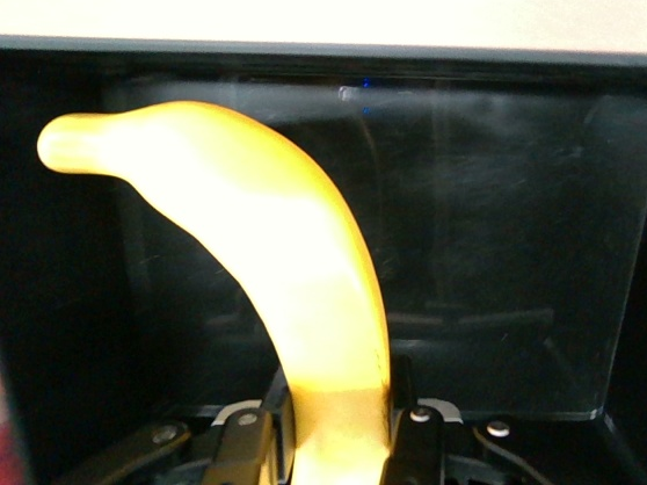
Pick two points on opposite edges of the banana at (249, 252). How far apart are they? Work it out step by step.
Actual size ≈ 11.8 cm
Opposite edges: (139, 109), (389, 432)
Size in pixels = √((389 − 139)² + (432 − 109)²) = 408 px
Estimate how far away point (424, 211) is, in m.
0.252
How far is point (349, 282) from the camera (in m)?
0.121
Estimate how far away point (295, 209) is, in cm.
11.6
